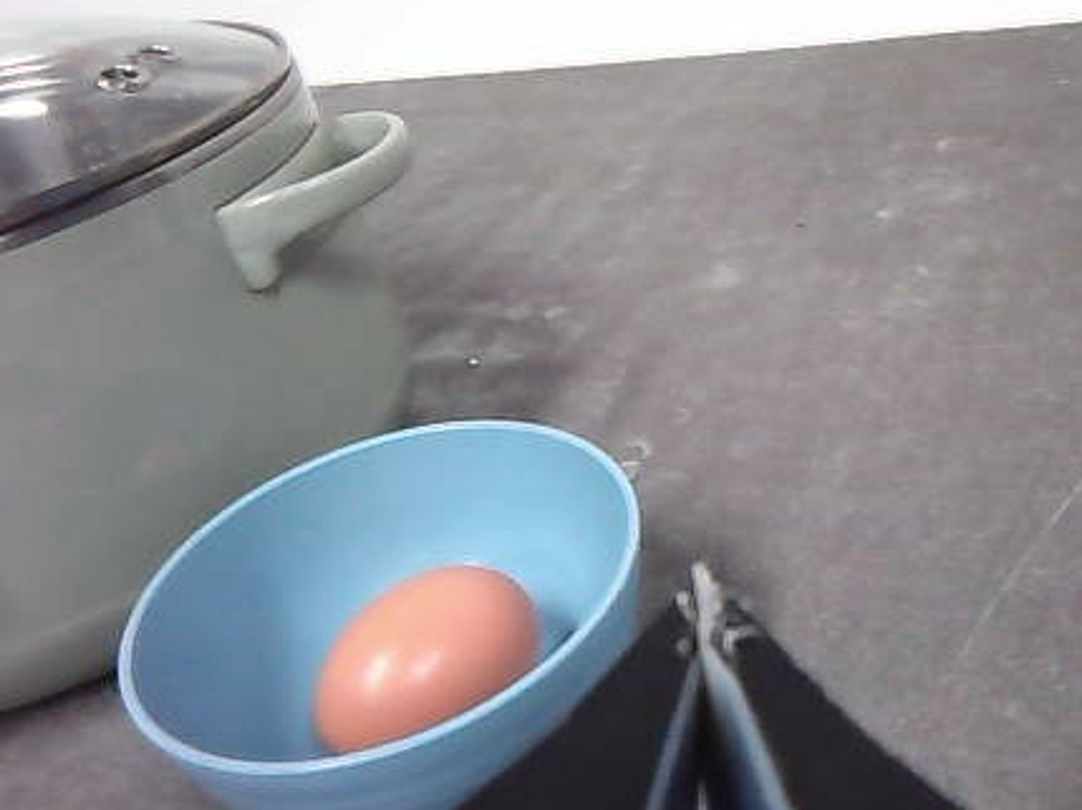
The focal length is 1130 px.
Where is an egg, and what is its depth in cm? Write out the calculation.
Location: (447, 637)
Edges: (317, 704), (529, 598)
Apparent size = √((529 − 317)² + (704 − 598)²) = 237 px
True size ≈ 5.4 cm
Depth = focal length × true size ÷ apparent size = 1130 × 5.4 ÷ 237 = 25.7 cm
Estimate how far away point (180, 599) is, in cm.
27.6
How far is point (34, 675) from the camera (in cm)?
29.8
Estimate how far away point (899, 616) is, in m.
0.30
